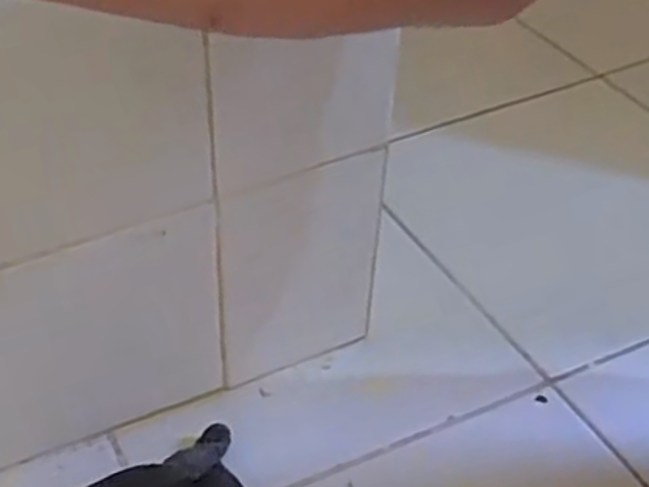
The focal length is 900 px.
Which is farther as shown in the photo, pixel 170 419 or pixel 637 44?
pixel 637 44

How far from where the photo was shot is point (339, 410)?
630 mm

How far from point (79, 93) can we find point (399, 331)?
335 millimetres

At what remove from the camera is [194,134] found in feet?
1.603

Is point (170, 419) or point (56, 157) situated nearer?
point (56, 157)

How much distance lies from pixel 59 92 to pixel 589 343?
438 mm

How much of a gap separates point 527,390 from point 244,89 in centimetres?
31.2

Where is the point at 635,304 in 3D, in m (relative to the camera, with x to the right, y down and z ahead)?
(0.230, 0.048, 0.718)

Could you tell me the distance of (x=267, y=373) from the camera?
0.644m

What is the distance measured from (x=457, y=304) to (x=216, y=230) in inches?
9.53

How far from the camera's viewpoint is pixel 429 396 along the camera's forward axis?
64.7 cm

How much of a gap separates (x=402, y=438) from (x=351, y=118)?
0.735 ft

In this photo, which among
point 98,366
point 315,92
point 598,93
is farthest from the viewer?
point 598,93

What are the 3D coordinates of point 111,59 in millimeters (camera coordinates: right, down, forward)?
(-103, -89, 430)

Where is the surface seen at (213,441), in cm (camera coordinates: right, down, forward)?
(-7.4, 13.2, 59.1)

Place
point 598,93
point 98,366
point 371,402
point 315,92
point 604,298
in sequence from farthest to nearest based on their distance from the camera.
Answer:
point 598,93 → point 604,298 → point 371,402 → point 98,366 → point 315,92

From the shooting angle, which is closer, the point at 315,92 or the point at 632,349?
the point at 315,92

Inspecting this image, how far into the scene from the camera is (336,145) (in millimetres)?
545

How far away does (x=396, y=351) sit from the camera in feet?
2.202

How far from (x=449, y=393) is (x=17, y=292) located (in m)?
0.314

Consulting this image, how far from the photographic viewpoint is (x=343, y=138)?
54.6 centimetres

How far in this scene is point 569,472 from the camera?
0.611 metres

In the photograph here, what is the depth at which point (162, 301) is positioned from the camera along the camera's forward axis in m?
0.554
